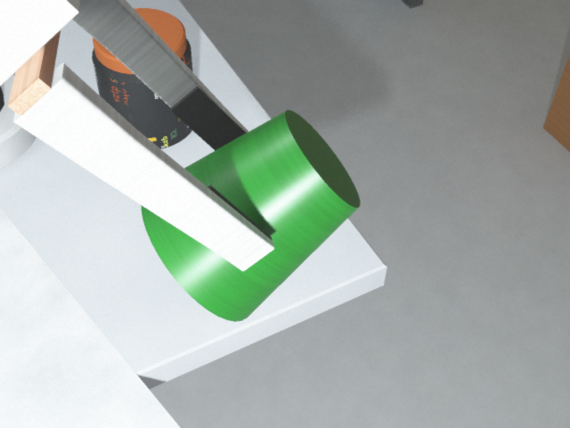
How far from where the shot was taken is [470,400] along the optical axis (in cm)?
159.6

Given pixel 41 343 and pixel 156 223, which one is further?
pixel 41 343

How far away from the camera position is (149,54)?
0.373 metres

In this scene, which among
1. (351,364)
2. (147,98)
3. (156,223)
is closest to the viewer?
(156,223)

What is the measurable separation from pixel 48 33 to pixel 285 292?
0.395 m

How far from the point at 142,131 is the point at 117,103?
0.115ft

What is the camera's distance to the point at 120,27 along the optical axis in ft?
1.195

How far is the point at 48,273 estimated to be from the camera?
64.2cm

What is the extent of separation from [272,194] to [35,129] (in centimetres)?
11.2

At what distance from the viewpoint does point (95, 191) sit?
0.704 meters

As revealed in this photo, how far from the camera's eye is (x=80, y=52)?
83.7 centimetres

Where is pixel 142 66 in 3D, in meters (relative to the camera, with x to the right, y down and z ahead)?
(-0.068, -0.071, 0.376)

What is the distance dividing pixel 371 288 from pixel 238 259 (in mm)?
353

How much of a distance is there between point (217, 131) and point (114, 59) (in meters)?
0.301

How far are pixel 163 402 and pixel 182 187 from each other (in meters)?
1.353

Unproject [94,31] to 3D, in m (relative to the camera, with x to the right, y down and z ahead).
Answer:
(-0.088, -0.084, 0.364)

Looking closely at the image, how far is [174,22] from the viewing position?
69.8 cm

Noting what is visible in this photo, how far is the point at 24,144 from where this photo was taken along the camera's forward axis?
2.375 feet

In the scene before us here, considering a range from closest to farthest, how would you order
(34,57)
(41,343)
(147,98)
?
1. (34,57)
2. (41,343)
3. (147,98)

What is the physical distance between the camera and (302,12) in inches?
97.87

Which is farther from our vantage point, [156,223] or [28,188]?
[28,188]

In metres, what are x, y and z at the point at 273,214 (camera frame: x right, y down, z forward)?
(-0.005, 0.000, 0.346)

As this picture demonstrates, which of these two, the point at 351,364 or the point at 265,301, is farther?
the point at 351,364
